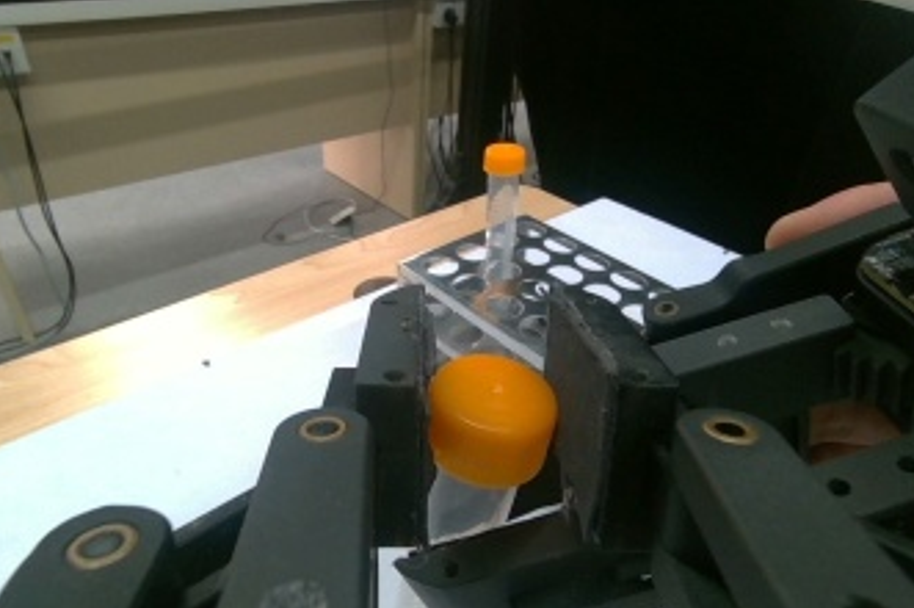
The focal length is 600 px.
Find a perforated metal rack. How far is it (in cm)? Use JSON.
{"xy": [487, 321], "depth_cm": 28.0}
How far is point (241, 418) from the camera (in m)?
0.325
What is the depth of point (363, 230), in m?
1.957
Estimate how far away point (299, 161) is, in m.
2.447
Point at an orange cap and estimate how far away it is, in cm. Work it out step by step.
Location: (492, 399)
Edges: (492, 355), (492, 487)
Span in pixels = 487 - 355 = 132 px
True span ≈ 2.1 cm
Depth = focal length · true span / span in pixels = 600 · 2.1 / 132 = 9.5 cm
